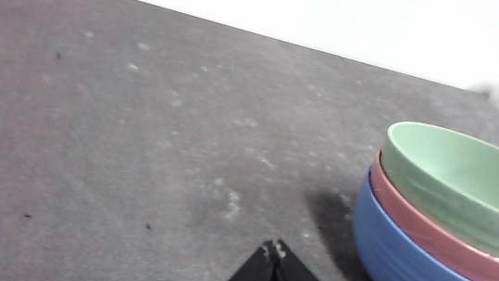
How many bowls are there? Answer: There are three bowls.
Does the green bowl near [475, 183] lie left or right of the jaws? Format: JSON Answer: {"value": "right"}
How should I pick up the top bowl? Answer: Grip it by the rim and lift straight up.
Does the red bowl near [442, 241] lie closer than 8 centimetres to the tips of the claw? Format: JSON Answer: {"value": false}
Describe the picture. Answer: A green bowl sits inside a pink one and a blue one at the right of a worn, dark grey-brown surface, with a dark gripper tip at the bottom edge.
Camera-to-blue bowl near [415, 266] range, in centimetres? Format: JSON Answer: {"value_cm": 26.4}
